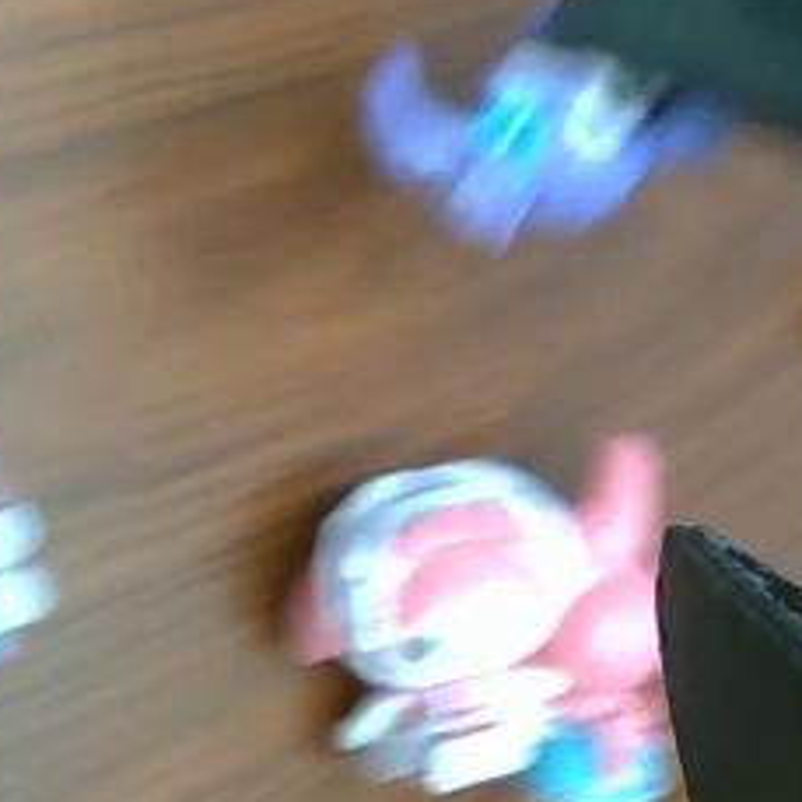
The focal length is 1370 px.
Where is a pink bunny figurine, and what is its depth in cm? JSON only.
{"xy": [485, 604], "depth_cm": 26.1}
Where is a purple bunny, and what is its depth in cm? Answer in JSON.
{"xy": [562, 138], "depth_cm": 24.5}
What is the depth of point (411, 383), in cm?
30.3
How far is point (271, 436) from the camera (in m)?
0.276
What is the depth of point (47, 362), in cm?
24.2
